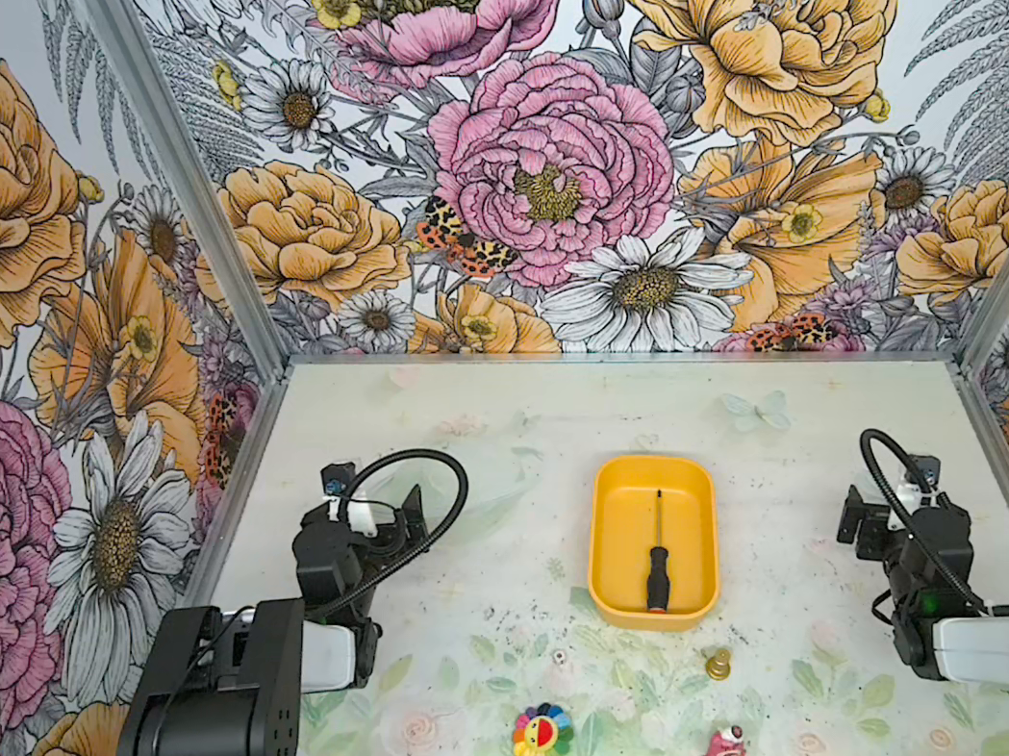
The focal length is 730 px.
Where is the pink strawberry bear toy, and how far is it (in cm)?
(726, 751), 79.4 cm
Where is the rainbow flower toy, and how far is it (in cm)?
(542, 734), 83.5 cm
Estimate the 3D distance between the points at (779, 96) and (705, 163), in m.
0.13
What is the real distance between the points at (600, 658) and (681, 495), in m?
0.26
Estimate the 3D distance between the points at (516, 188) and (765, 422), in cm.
52.0
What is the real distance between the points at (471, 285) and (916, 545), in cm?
75.8
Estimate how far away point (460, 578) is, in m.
0.98
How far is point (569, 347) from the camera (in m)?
1.28
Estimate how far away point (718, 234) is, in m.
1.10
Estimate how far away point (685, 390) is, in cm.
122.2
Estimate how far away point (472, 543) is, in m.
1.02
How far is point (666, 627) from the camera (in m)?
0.93
